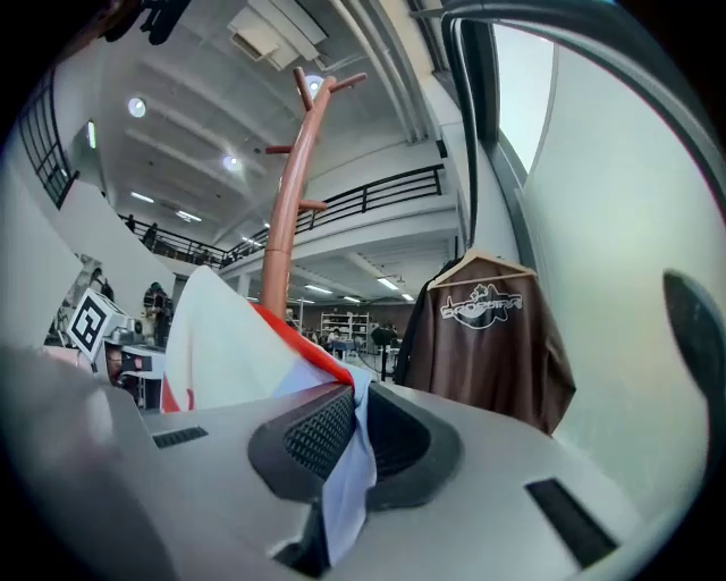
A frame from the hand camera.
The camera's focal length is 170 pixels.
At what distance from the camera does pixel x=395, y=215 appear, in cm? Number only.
224
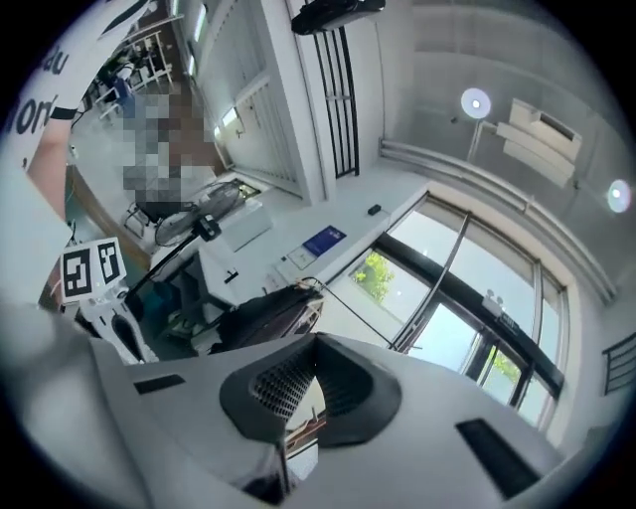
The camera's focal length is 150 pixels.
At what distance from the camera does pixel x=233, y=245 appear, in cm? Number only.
185
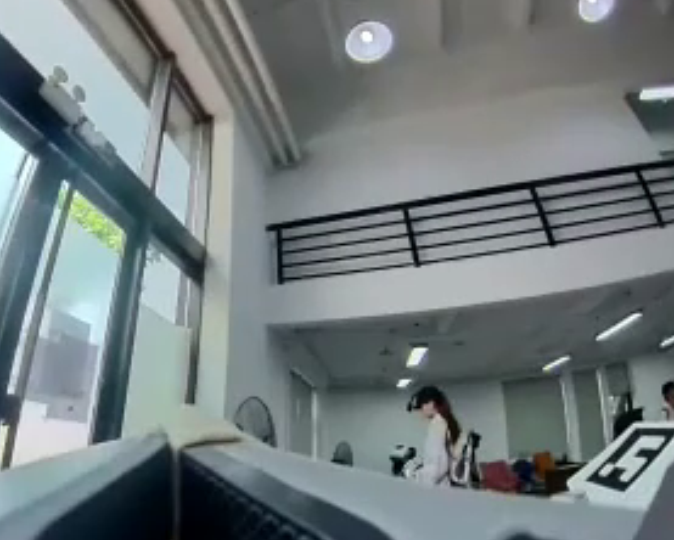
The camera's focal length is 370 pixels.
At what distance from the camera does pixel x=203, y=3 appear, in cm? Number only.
292
